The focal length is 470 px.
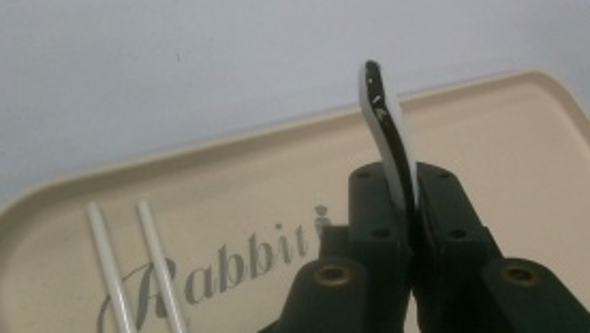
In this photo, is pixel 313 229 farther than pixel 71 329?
Yes

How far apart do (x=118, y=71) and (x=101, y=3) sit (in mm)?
39

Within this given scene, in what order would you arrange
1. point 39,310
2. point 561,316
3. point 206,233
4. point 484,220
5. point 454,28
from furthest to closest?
point 454,28 → point 484,220 → point 206,233 → point 39,310 → point 561,316

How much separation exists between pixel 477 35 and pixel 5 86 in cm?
30.9

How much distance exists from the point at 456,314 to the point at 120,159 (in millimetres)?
156

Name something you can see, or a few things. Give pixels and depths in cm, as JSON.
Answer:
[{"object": "tray", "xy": [544, 163], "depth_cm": 30.1}, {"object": "spoon", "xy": [385, 120], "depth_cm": 8.4}]

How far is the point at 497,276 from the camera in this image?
68 millimetres

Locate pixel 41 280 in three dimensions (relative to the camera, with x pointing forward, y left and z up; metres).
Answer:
(0.161, 0.081, -0.037)

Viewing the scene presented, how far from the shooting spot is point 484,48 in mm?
347

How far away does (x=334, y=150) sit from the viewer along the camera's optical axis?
0.234 metres

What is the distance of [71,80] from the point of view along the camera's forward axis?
0.668 ft

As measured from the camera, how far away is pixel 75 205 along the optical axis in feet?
0.575

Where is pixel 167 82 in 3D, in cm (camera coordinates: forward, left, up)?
(22.1, 5.7, 3.8)

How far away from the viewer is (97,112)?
0.201 metres

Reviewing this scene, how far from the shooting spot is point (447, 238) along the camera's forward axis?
7.4 centimetres

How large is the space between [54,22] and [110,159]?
70 mm

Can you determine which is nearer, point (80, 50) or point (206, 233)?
point (206, 233)

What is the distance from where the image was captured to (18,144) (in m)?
0.183
